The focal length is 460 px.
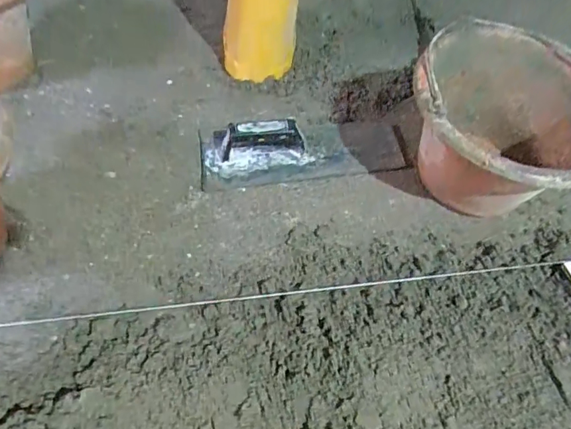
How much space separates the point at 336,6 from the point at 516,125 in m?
0.47

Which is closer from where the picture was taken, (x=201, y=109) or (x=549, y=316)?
(x=549, y=316)

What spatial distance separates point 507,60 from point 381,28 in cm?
35.8

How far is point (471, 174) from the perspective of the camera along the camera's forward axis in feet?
1.78

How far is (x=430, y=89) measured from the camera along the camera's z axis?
0.52 meters

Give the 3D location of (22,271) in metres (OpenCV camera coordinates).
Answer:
(-0.315, 0.068, 0.549)

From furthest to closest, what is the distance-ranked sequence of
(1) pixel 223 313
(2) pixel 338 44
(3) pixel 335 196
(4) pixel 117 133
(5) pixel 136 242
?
(2) pixel 338 44
(4) pixel 117 133
(3) pixel 335 196
(5) pixel 136 242
(1) pixel 223 313

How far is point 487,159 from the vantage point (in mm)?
486

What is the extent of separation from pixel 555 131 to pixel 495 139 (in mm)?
77

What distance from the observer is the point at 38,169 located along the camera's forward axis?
67.4cm

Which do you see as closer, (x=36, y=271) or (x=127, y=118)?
(x=36, y=271)

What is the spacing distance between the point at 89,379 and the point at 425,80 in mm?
476

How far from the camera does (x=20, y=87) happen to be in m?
0.75

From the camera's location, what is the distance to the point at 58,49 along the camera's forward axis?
104.2cm

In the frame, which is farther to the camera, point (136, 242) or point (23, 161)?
point (23, 161)

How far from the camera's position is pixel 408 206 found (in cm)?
63.3

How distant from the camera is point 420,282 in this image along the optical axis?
54.8 cm

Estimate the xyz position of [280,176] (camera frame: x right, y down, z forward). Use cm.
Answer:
(-0.8, -5.3, 65.4)

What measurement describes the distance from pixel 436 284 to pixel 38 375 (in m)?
0.44

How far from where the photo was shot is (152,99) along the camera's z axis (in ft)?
2.48

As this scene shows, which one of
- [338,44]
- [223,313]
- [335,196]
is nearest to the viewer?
[223,313]

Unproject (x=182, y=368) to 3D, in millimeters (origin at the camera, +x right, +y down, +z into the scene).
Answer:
(-104, 155, 460)

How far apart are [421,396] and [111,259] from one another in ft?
1.27
